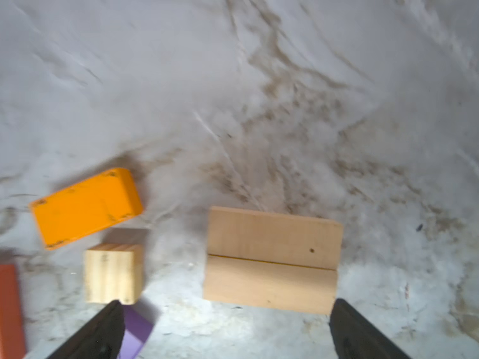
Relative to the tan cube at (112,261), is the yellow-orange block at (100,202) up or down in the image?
up
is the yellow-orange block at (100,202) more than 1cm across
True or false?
True
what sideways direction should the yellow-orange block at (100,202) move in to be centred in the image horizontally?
right
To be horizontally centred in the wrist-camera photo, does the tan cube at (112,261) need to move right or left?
right
